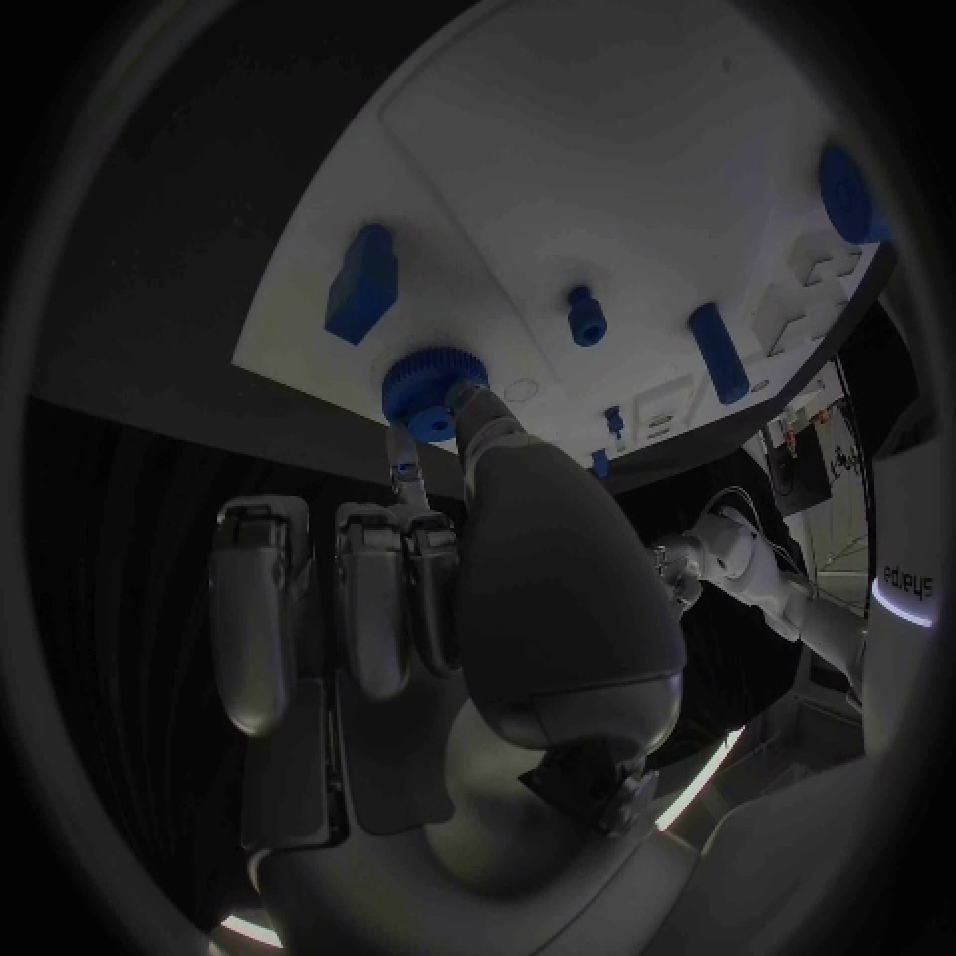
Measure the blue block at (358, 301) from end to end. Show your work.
Actual size ≈ 3.0 cm
Endpoints: (342, 339), (389, 234)
Size in pixels = √((389 - 342)² + (339 - 234)²) = 115 px
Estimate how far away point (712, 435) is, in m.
0.336
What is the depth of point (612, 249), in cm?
6.8
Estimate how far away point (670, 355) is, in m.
0.121
